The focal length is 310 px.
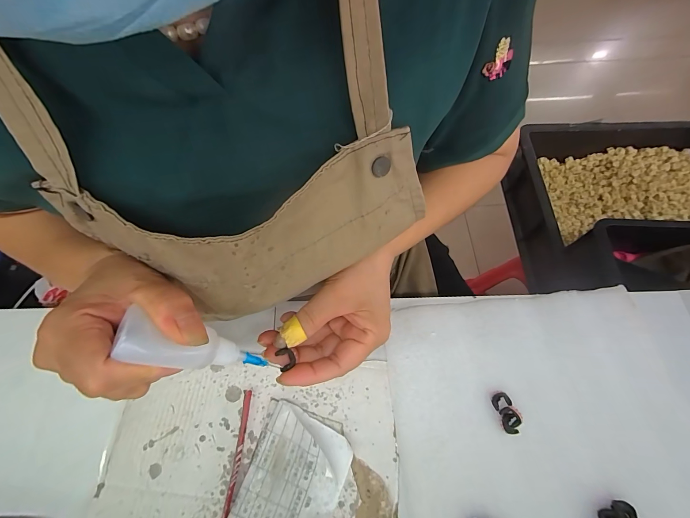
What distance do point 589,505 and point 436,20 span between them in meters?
0.36

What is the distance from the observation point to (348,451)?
9.85 inches

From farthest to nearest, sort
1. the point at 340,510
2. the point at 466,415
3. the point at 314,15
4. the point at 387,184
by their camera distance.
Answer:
the point at 466,415 > the point at 340,510 > the point at 387,184 > the point at 314,15

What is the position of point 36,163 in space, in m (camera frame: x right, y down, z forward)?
(-0.160, -0.049, 0.158)

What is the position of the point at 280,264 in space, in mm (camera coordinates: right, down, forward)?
(-42, 4, 200)

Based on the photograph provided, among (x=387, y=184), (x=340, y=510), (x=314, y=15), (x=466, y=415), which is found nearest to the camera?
(x=314, y=15)

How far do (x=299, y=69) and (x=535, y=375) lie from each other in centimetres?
30.1

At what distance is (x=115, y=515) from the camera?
0.24 m

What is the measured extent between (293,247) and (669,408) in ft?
1.13

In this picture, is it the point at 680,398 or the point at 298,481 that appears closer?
the point at 298,481

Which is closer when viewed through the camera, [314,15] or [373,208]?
[314,15]

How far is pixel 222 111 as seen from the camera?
16.7 cm

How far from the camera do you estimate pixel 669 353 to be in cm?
29.1

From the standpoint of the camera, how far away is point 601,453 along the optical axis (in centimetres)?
25.9

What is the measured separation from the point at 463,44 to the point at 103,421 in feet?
1.29

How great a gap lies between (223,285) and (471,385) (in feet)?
0.74

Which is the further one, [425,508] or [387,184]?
[425,508]

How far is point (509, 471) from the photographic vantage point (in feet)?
0.84

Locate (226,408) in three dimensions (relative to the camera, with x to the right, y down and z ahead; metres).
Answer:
(-0.103, 0.129, 0.270)

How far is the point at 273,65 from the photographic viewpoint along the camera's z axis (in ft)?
0.52

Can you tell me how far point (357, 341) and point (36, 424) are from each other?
293mm

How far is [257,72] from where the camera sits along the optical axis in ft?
0.52

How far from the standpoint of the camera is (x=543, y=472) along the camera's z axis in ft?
0.84
